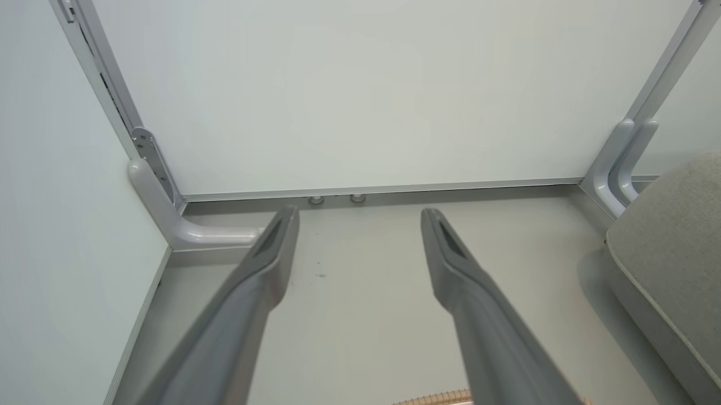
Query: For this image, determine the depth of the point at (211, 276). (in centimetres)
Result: 56.9
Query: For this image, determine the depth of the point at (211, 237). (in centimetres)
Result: 52.0
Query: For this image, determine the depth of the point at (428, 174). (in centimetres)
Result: 66.2
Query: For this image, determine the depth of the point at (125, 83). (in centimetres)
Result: 44.7
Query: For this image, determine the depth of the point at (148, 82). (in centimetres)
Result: 45.1
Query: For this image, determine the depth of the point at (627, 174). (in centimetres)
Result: 71.7
